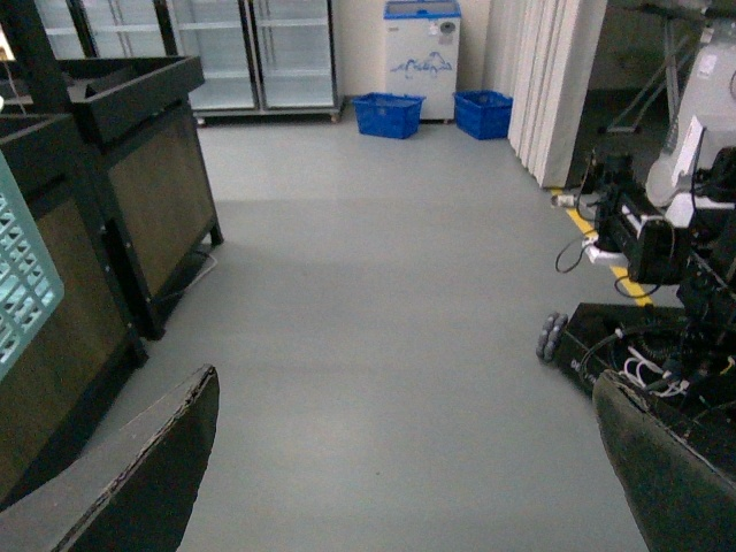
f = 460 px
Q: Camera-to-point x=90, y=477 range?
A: 0.066 meters
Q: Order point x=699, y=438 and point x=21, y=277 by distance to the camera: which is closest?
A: Point x=699, y=438
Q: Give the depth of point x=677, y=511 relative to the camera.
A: 0.076 meters
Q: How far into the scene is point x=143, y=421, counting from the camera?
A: 0.078 meters
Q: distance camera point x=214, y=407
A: 0.097 meters
